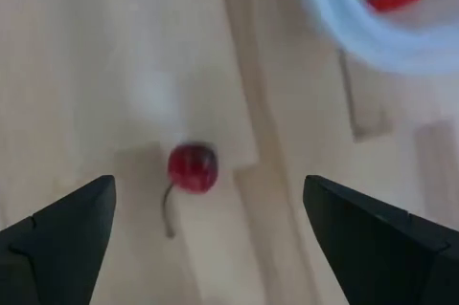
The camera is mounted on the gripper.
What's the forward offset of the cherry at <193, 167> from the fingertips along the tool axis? Something like 2.4cm.
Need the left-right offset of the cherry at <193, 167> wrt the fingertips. That's 0.9cm to the left.
